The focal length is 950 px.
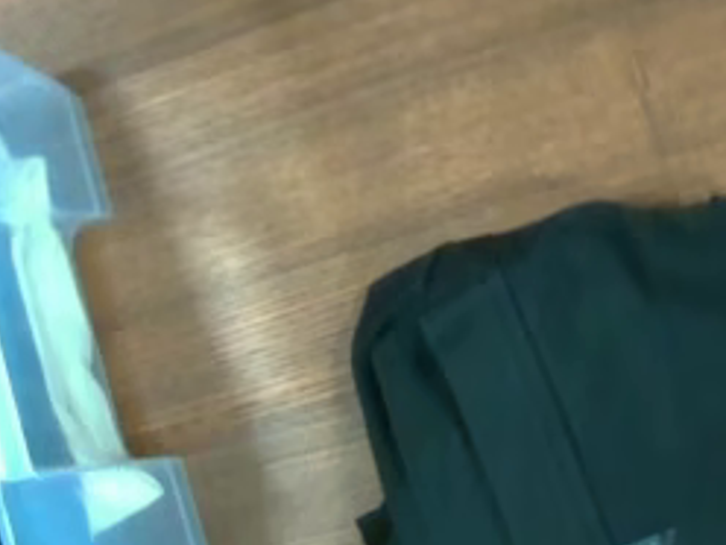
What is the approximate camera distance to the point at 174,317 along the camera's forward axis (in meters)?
0.402

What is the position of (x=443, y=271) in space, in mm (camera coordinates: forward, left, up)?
(332, -29, 1)

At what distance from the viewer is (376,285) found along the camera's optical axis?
0.373 meters

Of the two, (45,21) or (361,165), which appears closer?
(361,165)

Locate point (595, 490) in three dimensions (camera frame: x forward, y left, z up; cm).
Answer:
(30.3, -7.5, -7.0)

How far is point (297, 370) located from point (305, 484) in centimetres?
4.4

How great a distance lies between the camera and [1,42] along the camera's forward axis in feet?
1.420

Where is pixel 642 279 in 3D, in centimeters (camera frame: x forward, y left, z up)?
(31.1, -9.4, -0.3)

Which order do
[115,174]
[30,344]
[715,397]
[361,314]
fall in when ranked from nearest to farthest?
1. [715,397]
2. [30,344]
3. [361,314]
4. [115,174]

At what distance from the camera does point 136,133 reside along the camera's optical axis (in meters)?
0.411

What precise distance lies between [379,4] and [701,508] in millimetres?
226

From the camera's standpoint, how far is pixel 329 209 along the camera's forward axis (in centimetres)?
38.4

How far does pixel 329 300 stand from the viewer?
0.383 metres

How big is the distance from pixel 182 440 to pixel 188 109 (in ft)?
0.443

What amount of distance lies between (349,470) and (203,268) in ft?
0.331

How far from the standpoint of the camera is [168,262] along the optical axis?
0.404m

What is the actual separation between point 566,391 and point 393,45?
6.22 inches

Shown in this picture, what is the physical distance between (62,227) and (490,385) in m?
0.190

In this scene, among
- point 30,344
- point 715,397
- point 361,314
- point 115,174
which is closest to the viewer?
point 715,397

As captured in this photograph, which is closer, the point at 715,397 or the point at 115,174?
the point at 715,397

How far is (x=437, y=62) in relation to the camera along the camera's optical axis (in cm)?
37.3

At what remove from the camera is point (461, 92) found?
37.0 centimetres
